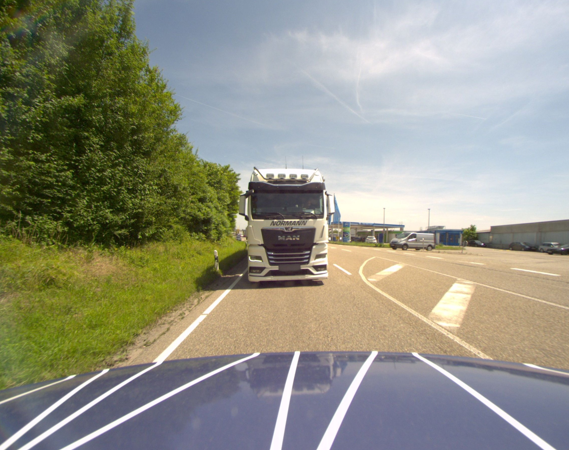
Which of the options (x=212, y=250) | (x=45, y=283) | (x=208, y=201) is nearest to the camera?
(x=45, y=283)

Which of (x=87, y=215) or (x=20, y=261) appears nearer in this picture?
(x=20, y=261)

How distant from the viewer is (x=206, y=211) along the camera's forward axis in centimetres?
1989

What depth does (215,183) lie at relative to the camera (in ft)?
78.9

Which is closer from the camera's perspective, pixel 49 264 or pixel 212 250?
pixel 49 264

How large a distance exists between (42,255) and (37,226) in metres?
1.47

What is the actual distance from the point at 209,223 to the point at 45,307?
16057 millimetres

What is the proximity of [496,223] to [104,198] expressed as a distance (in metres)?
60.9

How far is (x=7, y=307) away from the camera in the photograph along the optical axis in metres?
4.43

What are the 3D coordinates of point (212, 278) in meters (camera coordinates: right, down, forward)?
(-2.70, 2.03, 8.79)

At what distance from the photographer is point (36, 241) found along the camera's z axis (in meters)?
6.43

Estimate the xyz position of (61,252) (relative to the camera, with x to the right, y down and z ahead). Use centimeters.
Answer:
(-657, 85, 718)

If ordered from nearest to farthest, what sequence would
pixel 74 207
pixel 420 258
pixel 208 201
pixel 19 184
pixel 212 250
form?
pixel 19 184
pixel 74 207
pixel 420 258
pixel 212 250
pixel 208 201

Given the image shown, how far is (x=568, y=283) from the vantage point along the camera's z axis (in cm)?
611

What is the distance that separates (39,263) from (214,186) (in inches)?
723

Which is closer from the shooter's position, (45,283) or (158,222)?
(45,283)

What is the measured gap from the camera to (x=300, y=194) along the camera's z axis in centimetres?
665

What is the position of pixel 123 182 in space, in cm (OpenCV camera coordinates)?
(-587, -151, 888)

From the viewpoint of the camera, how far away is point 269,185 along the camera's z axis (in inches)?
267

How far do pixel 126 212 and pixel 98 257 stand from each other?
181 cm

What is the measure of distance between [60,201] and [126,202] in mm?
2082

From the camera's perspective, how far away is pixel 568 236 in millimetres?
29144

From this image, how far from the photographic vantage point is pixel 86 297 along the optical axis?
5542 millimetres
